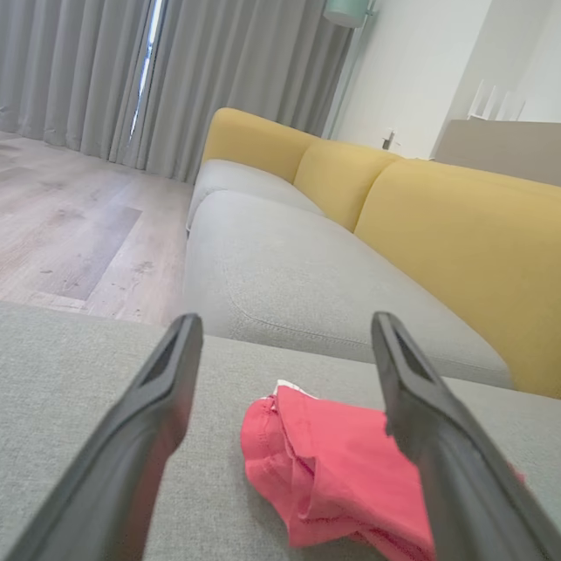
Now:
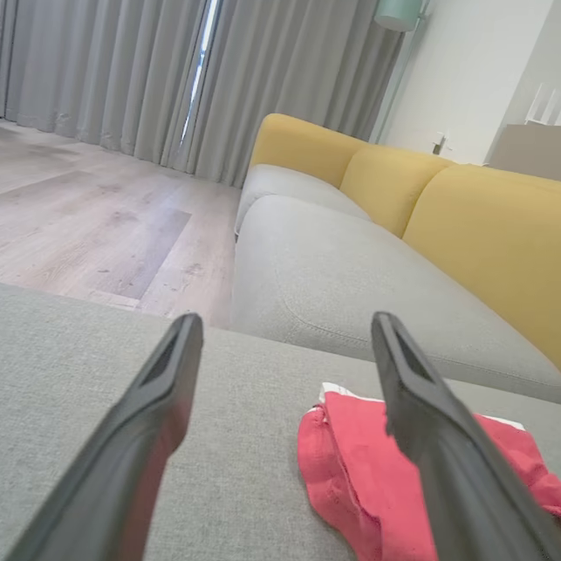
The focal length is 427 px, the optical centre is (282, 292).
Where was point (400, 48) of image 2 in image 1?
[350, 44]
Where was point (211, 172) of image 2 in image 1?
[162, 167]
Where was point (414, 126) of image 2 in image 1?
[365, 121]
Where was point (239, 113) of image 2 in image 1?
[190, 108]
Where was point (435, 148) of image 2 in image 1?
[385, 143]
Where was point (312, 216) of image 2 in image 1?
[263, 211]
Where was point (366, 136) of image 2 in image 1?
[318, 131]
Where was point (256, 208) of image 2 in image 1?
[206, 204]
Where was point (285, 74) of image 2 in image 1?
[236, 68]
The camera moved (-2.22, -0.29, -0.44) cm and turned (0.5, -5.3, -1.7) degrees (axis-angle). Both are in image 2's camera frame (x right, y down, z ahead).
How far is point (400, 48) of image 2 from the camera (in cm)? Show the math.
In image 1: (350, 44)
Lens distortion: small
Without the rotation = (350, 44) rotated by (-0.5, 5.3, 1.7) degrees = (398, 47)
Disparity in x = 398 - 400 = -2 px, too small to triangulate
Depth by eye ≈ 337.8 cm
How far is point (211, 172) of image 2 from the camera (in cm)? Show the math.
In image 1: (162, 167)
Lens distortion: small
Without the rotation = (162, 167) rotated by (-0.5, 5.3, 1.7) degrees = (207, 171)
Disparity in x = 207 - 211 = -4 px, too small to triangulate
Depth by eye ≈ 355.5 cm
